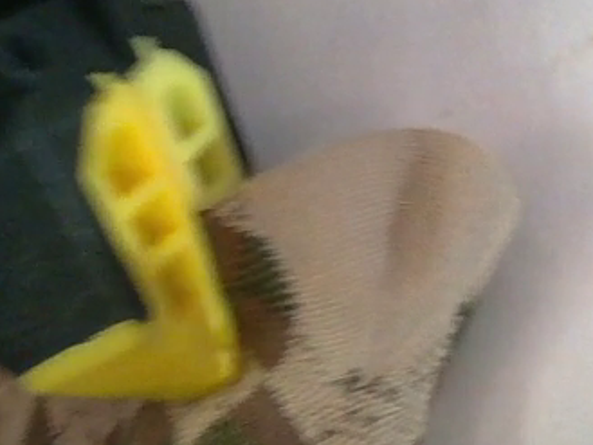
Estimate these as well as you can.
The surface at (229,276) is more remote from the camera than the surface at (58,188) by 2.5 centimetres.
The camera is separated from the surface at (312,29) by 18.5 centimetres.
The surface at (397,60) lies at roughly 17.1 centimetres from the camera.
